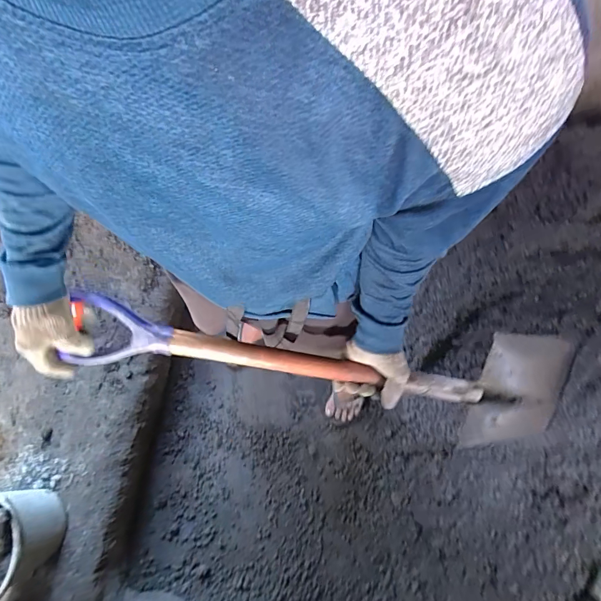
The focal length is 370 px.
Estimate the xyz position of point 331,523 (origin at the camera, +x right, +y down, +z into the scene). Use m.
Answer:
(0.097, 0.702, 1.154)

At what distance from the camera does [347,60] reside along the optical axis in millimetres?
152

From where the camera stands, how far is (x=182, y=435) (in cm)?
121.9

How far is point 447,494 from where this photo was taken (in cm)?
106.9

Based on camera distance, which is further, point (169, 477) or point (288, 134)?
point (169, 477)

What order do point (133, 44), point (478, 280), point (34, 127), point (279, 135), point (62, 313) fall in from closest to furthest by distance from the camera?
point (133, 44)
point (279, 135)
point (34, 127)
point (62, 313)
point (478, 280)

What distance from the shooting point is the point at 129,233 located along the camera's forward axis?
28.7 centimetres

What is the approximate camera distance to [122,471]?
103.4 cm

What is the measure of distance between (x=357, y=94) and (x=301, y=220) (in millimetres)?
90

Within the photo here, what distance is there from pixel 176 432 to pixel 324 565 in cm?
61.6

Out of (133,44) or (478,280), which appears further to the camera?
(478,280)

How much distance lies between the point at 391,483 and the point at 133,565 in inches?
32.13

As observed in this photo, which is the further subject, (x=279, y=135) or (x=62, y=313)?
(x=62, y=313)

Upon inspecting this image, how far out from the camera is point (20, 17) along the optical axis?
0.150 metres

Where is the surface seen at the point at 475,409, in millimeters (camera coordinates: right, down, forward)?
(312, 195, 657)

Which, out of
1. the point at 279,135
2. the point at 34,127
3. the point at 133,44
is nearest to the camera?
the point at 133,44

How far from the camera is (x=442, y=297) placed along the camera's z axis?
117.1cm

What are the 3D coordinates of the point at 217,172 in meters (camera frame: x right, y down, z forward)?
(-0.046, -0.071, 0.204)

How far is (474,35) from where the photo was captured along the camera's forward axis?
13.9 cm

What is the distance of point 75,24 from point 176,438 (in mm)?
1254

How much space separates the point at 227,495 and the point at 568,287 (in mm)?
1162

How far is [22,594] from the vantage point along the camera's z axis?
0.905 metres

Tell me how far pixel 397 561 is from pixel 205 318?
94.0 cm
